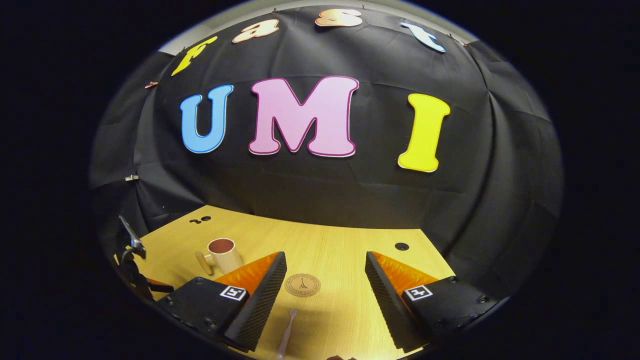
Question: Depth reading at the spot at pixel (x=350, y=302), in centimeters? Roughly is fine.
Answer: Around 26 centimetres.

Question: Which is at less depth: the spot at pixel (x=303, y=99) or the spot at pixel (x=361, y=300)?
Answer: Pretty sure it's the spot at pixel (x=361, y=300).

Question: What depth would a depth sensor at the camera report for the spot at pixel (x=347, y=87), in centimeters? Roughly is fine.
Answer: Maybe 42 centimetres.

Question: what depth is the spot at pixel (x=188, y=208) at
Measure in centimeters. Roughly is fine.
Answer: It's roughly 66 centimetres from the lens.

Question: Guess how far the spot at pixel (x=392, y=230) is from the lens. Measure in centimeters. Roughly is fine.
Answer: That's 59 centimetres.

